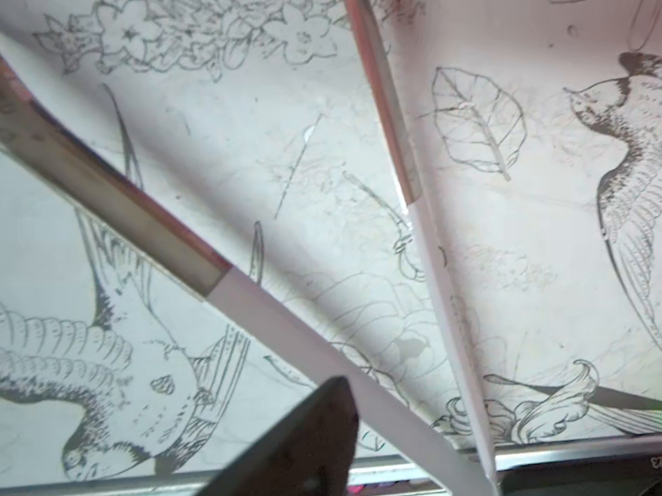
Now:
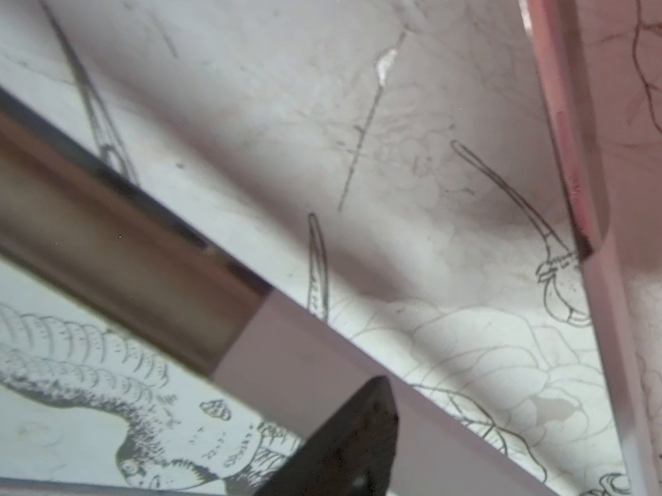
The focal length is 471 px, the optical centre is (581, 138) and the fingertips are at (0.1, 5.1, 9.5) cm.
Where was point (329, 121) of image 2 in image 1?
[274, 165]
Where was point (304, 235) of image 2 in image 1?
[250, 237]
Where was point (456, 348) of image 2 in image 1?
[345, 307]
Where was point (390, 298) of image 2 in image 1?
[302, 274]
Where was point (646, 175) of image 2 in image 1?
[449, 183]
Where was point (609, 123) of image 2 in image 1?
[426, 157]
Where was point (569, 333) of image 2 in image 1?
[416, 287]
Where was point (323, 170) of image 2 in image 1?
[267, 194]
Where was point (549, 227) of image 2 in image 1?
[399, 217]
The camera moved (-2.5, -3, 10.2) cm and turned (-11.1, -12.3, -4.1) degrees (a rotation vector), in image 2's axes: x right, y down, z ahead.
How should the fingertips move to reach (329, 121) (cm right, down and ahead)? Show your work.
Same point in image 1: (274, 165)
Lens distortion: small
Corrected for the turn = (274, 165) rotated by (11.1, 12.3, 4.1) degrees = (402, 58)
Disparity in x = 402 - 329 = 73 px
Pixels from centre = 402 - 581 = -179 px
Depth = (focal length · move right - pixels from centre · move ahead) / disparity = (471 · (-2.5) - (-179) · 10.2) / 73 = (-1177.5 - (-1825.8)) / 73 = 648.3 / 73 = 8.9 cm
Right of the camera = (x - centre x) · depth / focal length = (329 - 581) · 8.9 / 471 = -4.8 cm
Down from the camera = (y - centre y) · depth / focal length = (121 - 138) · 8.9 / 471 = -0.3 cm
Offset = (right, down, depth) - fingertips = (-4.8, -0.3, 8.9) - (0.1, 5.1, 9.5) = (-4.9, -5.4, -0.6) cm
Is that point where the fingertips would close? no
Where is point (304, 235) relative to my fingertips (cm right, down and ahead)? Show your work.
Same point in image 1: (250, 237)
Lens distortion: small
Corrected for the turn = (250, 237) rotated by (11.1, 12.3, 4.1) degrees = (385, 121)
Disparity in y = 121 - 235 = -114 px
Pixels from centre = 121 - 138 = -17 px
Depth = (focal length · move down - pixels from centre · move ahead) / disparity = (471 · (-3) - (-17) · 10.2) / (-114) = (-1413 - (-173.4)) / (-114) = -1239.6 / (-114) = 10.9 cm
Right of the camera = (x - centre x) · depth / focal length = (304 - 581) · 10.9 / 471 = -6.4 cm
Down from the camera = (y - centre y) · depth / focal length = (235 - 138) · 10.9 / 471 = 2.2 cm
Offset = (right, down, depth) - fingertips = (-6.4, 2.2, 10.9) - (0.1, 5.1, 9.5) = (-6.5, -2.9, 1.4) cm
Is that point where the fingertips would close? no
